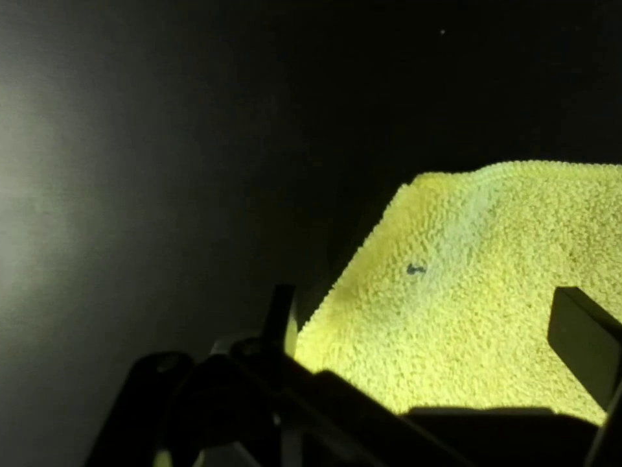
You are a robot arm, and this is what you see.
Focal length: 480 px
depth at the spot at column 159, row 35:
156 millimetres
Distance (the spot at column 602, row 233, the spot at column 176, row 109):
162 millimetres
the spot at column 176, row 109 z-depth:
164 millimetres
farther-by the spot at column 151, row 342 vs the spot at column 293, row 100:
32 millimetres
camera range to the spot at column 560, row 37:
158 millimetres
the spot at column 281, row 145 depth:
169 millimetres
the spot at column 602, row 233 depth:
176 millimetres
